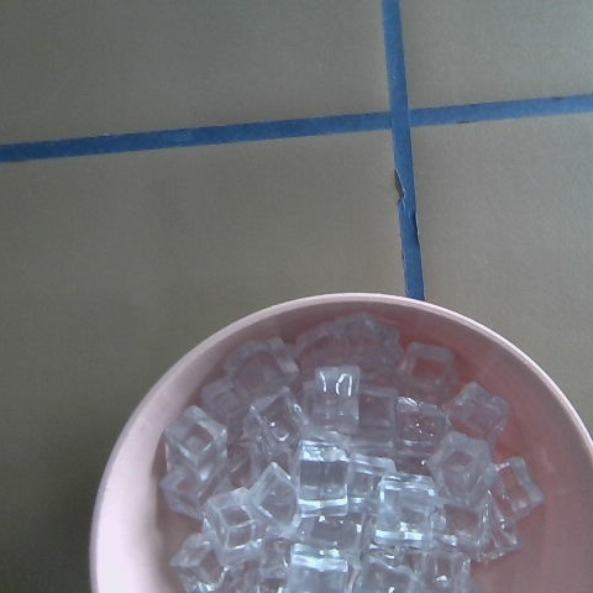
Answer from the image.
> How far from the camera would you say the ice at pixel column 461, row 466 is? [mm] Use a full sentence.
The ice at pixel column 461, row 466 lies at roughly 257 millimeters from the camera.
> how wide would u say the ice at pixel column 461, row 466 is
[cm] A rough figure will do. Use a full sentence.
The breadth of the ice at pixel column 461, row 466 is about 3 centimeters.
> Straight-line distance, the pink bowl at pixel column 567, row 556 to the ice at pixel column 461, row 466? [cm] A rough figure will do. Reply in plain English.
Straight-line distance, the pink bowl at pixel column 567, row 556 to the ice at pixel column 461, row 466: 6 centimeters.
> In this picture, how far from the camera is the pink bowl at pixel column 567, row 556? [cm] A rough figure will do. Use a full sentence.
The range from the camera to the pink bowl at pixel column 567, row 556 is 25 centimeters.
